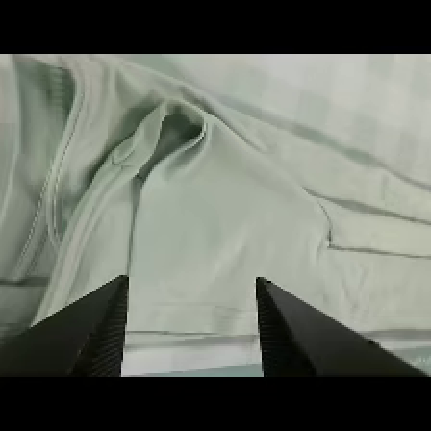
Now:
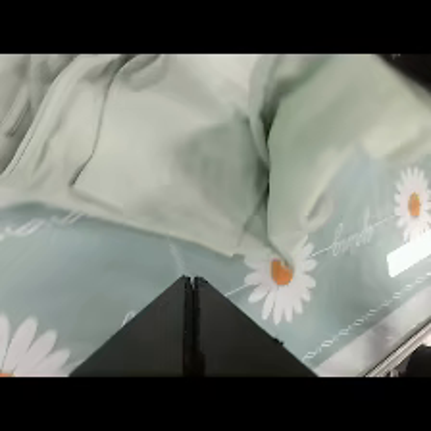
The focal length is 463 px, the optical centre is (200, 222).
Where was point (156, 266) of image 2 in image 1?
out of view
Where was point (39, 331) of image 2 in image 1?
out of view
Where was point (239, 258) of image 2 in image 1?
out of view
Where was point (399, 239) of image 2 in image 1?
out of view
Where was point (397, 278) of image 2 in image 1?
out of view
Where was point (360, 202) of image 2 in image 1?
out of view
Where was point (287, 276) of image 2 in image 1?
out of view
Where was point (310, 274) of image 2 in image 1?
out of view
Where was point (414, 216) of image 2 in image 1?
out of view
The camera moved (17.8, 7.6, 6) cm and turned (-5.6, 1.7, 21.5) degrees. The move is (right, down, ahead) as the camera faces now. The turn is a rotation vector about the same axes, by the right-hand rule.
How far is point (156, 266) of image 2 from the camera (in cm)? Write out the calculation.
Match in image 1: out of view, so can't triangulate
Depth ≈ 40.5 cm
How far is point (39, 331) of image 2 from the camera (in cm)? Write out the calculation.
Match in image 1: out of view, so can't triangulate
Depth ≈ 33.9 cm
